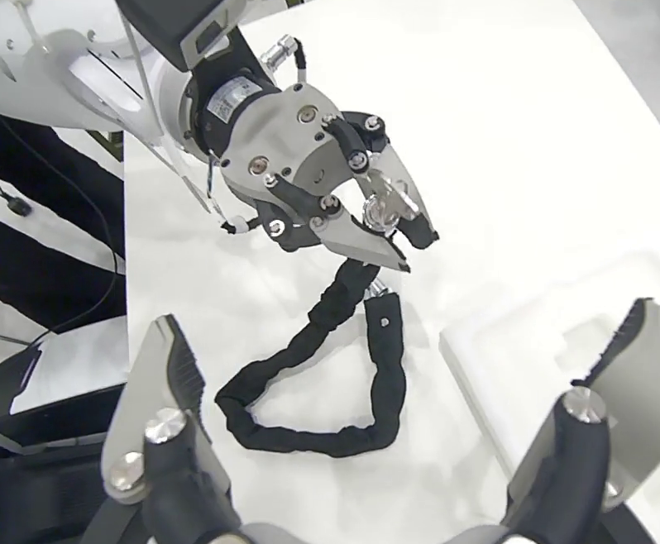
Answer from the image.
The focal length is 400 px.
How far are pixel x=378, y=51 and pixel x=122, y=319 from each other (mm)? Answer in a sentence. That's roughly 611 millimeters.
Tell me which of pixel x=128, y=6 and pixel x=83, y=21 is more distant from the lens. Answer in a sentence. The farther one is pixel x=83, y=21.
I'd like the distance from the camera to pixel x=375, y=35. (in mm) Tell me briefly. Somewhere near 511 millimeters.
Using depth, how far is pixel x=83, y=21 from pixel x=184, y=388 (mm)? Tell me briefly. Looks like 268 millimeters.
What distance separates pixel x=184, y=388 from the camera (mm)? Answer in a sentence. Its depth is about 103 millimeters.
